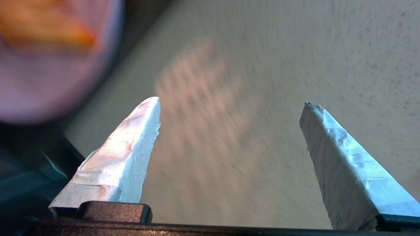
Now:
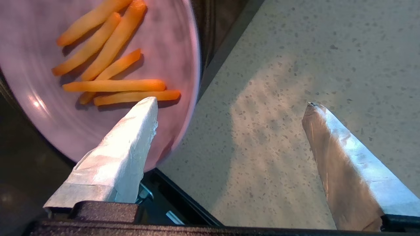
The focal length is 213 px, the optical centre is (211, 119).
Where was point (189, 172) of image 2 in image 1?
hidden
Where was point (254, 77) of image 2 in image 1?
[179, 54]
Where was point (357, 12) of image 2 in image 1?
[260, 11]
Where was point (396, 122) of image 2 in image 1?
[284, 105]
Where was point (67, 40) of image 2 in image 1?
out of view
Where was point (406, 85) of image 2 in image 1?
[290, 74]
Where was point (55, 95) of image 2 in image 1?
out of view
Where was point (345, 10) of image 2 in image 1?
[252, 9]
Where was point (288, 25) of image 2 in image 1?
[210, 13]
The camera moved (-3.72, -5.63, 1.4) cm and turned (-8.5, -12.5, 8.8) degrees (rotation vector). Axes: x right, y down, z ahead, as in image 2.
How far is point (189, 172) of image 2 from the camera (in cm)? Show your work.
Same point in image 1: hidden, so can't triangulate
Estimated depth ~ 26.7 cm
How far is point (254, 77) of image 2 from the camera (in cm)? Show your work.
Same point in image 1: (179, 54)
Lens distortion: small
Without the rotation = (179, 54) rotated by (8.5, 12.5, -8.8) degrees = (213, 21)
Shift in y = 21 - 77 = -56 px
Pixels from centre = 21 - 119 = -98 px
Depth = (focal length * move down - pixels from centre * move ahead) / shift = (213 * (-5.63) - (-98) * 1.4) / (-56) = (-1199.19 - (-137.2)) / (-56) = -1061.99 / (-56) = 19.0 cm
